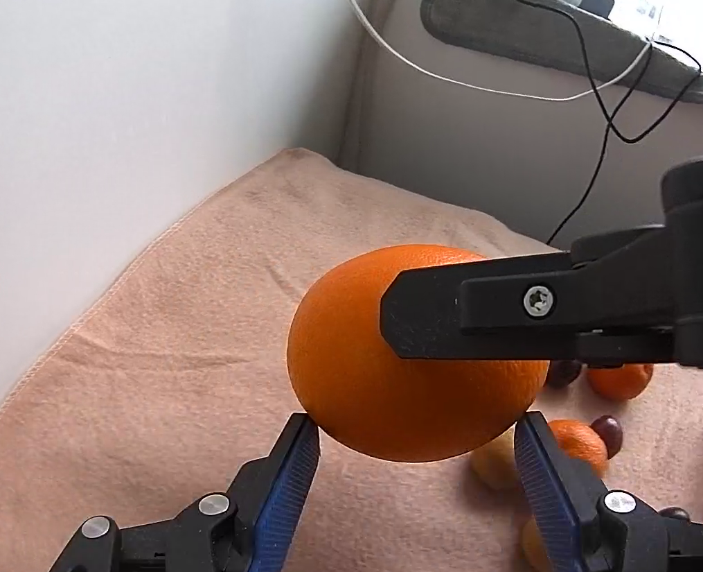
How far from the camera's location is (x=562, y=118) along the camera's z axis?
1.202 feet

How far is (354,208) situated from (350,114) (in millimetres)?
218

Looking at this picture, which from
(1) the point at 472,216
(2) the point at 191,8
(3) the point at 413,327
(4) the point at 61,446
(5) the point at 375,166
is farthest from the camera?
(5) the point at 375,166

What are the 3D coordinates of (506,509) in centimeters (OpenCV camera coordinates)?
(6.2, 9.3, 15.1)

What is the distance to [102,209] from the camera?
0.572ft

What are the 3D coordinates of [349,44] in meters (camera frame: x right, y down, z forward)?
(-0.010, -0.240, 0.377)

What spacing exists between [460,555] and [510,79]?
407mm

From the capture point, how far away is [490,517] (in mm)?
147

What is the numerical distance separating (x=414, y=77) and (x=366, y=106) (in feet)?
0.216

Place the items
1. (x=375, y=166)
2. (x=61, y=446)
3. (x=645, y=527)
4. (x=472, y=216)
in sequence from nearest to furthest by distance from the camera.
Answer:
(x=645, y=527), (x=61, y=446), (x=472, y=216), (x=375, y=166)

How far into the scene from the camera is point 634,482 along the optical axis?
16.4 centimetres

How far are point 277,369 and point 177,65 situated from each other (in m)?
0.157

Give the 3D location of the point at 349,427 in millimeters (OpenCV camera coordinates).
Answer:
(-1, 36, 105)

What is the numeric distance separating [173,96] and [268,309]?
0.400 feet

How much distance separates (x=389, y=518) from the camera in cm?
14.4

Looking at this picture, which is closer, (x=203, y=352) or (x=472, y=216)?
(x=203, y=352)

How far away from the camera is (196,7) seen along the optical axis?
0.554ft

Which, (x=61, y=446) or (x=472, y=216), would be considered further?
(x=472, y=216)

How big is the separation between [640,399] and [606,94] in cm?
30.1

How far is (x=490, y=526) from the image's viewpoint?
0.145 metres

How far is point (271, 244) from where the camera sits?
0.252m

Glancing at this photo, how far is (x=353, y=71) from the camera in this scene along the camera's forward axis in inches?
16.65

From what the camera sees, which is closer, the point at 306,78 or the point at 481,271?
the point at 481,271
